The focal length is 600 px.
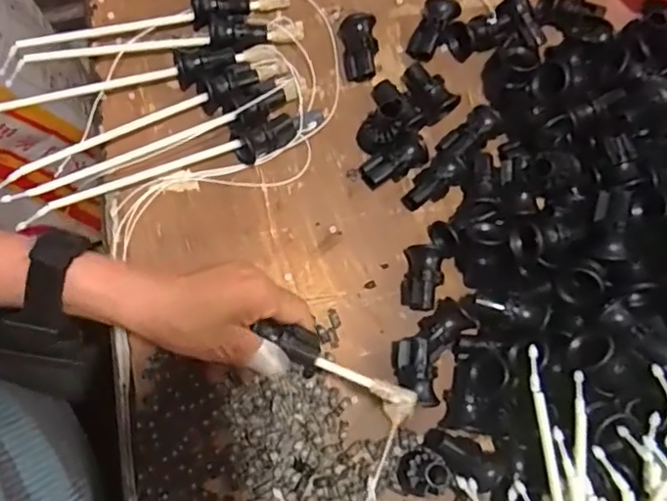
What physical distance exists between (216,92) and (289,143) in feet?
0.227

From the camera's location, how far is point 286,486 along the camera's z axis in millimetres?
405

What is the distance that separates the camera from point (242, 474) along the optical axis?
0.401 meters

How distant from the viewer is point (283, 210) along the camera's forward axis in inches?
18.40

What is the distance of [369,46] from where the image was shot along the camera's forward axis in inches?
19.21

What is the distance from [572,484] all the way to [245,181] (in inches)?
11.81

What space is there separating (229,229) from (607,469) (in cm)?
29.1

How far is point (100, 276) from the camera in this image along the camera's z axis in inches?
12.28

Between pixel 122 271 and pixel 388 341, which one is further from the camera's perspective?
pixel 388 341

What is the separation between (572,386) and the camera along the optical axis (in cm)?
41.1

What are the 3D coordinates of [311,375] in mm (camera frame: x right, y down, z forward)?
(-20, 92, 430)

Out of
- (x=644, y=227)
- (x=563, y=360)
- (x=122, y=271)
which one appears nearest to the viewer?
(x=122, y=271)

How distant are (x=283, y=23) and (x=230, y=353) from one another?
291 millimetres

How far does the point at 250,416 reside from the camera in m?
0.412

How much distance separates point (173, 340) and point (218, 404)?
10.0 centimetres

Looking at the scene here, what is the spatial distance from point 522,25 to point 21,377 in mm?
460

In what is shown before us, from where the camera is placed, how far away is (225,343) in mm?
337

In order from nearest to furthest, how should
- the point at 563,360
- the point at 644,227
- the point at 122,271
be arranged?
the point at 122,271
the point at 563,360
the point at 644,227

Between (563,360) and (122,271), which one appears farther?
(563,360)

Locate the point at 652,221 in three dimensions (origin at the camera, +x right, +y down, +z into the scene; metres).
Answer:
(0.217, -0.018, 0.466)

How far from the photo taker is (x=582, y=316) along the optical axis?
1.446ft

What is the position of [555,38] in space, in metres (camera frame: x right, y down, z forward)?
(0.176, -0.173, 0.547)

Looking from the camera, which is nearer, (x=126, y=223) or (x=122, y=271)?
(x=122, y=271)
